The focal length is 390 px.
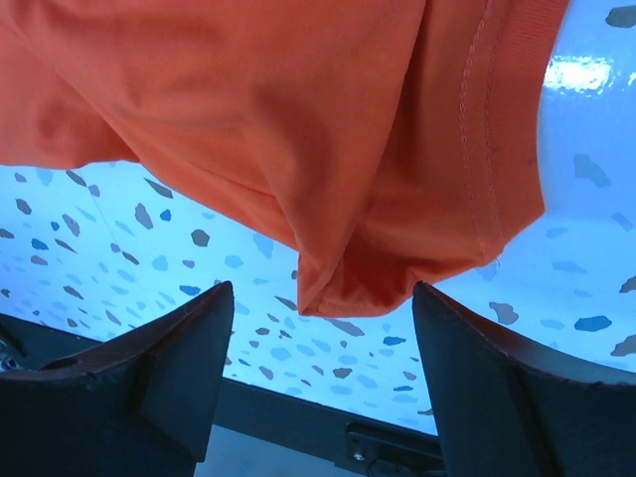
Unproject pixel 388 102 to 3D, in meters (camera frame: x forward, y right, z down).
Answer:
(0.135, 0.021, -0.049)

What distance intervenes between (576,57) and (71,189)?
0.898 feet

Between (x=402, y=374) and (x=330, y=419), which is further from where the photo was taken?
(x=330, y=419)

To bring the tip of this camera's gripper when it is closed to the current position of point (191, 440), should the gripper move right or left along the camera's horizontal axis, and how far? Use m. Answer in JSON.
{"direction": "left", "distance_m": 0.034}

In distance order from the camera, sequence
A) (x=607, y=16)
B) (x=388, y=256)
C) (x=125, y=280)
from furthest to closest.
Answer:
(x=125, y=280) → (x=388, y=256) → (x=607, y=16)

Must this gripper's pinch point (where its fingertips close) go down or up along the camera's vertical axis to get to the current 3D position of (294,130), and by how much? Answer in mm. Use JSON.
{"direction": "up", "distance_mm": 58}

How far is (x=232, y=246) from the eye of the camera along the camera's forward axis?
23.7cm

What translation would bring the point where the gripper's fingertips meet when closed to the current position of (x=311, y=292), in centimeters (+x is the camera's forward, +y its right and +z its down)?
(1.3, -0.5, 0.2)

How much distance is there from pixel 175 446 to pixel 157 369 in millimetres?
24

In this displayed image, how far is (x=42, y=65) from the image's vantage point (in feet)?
0.537

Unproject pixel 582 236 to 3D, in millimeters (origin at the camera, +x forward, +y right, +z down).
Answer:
(164, 109, -4)

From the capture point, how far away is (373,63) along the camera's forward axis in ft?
0.424

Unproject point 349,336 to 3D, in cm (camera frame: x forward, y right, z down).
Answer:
(26.3, 1.6, 6.2)

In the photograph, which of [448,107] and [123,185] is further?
[123,185]

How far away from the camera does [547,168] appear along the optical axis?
15.0 cm

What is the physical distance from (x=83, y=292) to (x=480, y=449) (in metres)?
0.355

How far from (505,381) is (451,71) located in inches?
4.03

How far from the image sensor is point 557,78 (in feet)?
0.423

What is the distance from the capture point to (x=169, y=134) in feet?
0.535

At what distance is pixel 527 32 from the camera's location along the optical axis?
0.120m

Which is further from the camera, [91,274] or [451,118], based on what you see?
[91,274]

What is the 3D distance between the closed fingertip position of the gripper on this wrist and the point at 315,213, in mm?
30

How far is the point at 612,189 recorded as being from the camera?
0.148m

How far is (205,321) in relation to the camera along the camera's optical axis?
4.42 inches

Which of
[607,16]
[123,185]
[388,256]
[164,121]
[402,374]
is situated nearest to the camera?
[607,16]

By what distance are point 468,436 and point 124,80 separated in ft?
0.527

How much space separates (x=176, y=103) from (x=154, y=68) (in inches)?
0.57
